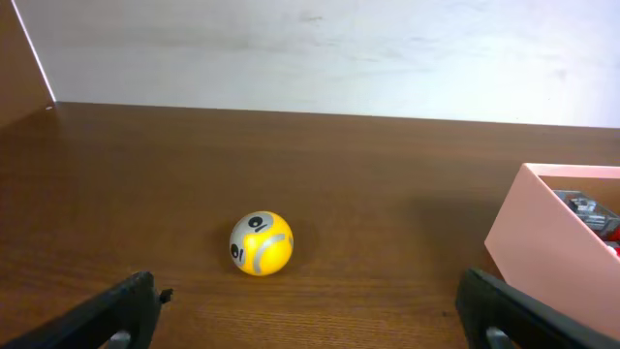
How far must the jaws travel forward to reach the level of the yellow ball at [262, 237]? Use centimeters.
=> That'd be 14.7 cm.
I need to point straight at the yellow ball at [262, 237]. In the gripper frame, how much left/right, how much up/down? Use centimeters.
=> It's 4.2 cm left and 9.3 cm down.
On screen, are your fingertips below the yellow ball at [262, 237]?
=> Yes.
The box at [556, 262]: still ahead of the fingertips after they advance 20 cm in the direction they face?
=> No.
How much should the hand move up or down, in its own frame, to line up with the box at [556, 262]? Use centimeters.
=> It's 9.2 cm down.
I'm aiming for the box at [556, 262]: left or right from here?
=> Going by the photo, right.
